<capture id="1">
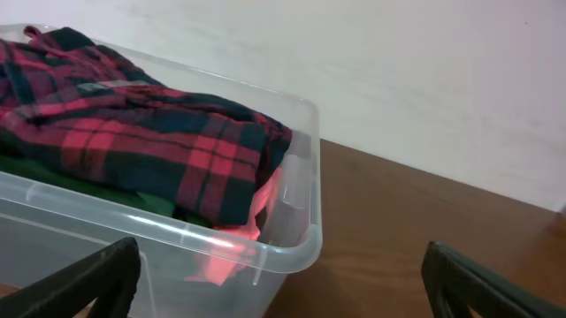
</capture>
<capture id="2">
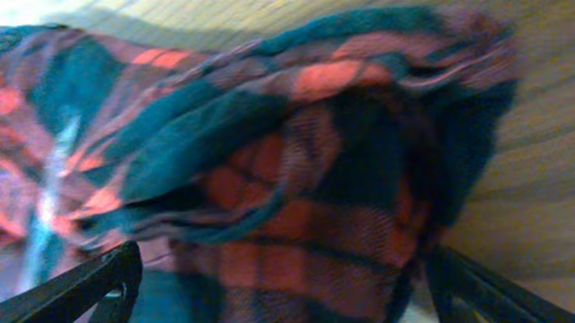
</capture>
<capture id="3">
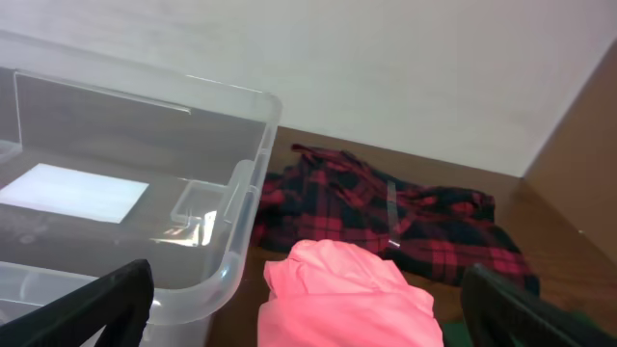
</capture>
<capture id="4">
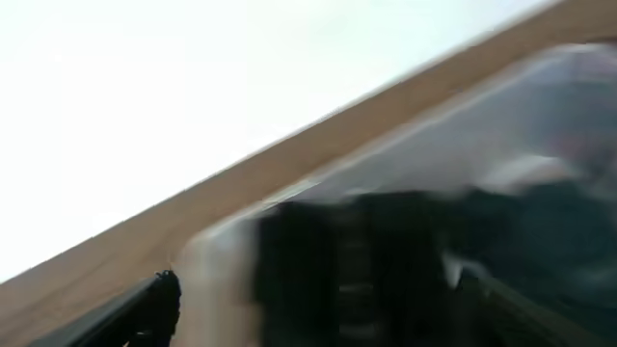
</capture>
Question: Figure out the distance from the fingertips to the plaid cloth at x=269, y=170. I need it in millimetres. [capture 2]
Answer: 34 millimeters

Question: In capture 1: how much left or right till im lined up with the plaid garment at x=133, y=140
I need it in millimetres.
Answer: 100 millimeters to the left

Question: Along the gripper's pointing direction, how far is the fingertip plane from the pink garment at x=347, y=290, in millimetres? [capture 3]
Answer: 126 millimeters

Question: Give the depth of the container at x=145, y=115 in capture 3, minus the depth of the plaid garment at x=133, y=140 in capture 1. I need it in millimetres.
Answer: 162 millimeters

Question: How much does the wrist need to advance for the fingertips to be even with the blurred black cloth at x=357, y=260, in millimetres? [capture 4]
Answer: 133 millimeters

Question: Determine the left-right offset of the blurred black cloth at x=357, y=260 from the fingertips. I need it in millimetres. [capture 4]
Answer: 39 millimeters to the right

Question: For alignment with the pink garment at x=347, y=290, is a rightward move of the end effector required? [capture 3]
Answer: yes

